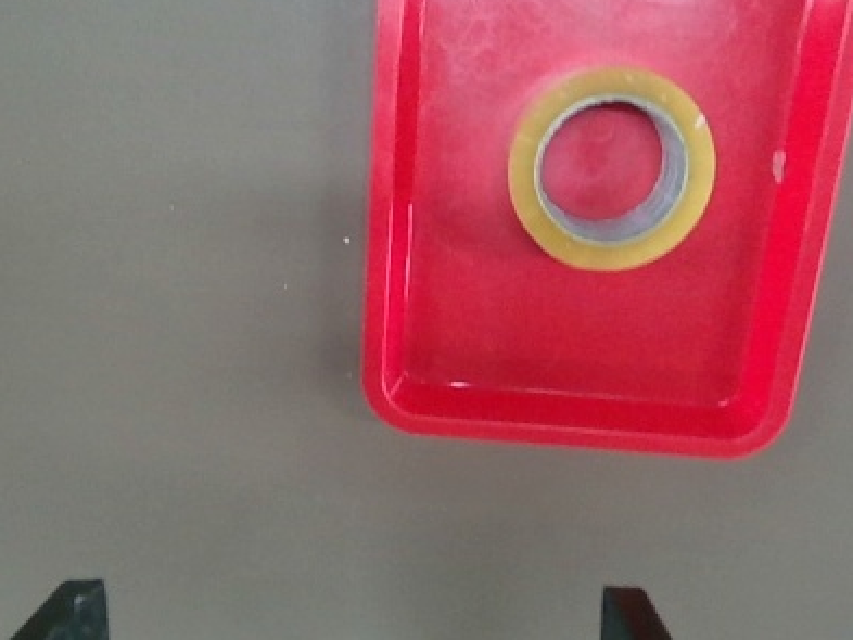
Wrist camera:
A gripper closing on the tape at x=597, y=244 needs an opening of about 11.1 cm.
